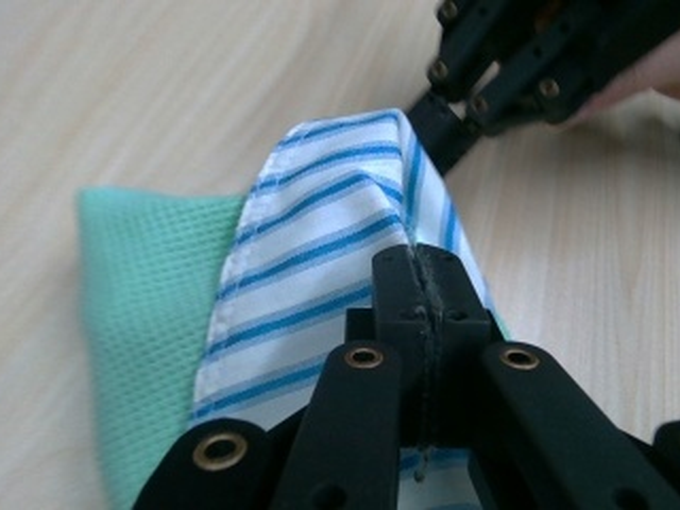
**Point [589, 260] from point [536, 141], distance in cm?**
approximately 7.4cm

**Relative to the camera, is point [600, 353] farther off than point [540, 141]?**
no

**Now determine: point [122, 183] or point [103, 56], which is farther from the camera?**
point [103, 56]

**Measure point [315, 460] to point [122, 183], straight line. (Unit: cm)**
approximately 17.3cm

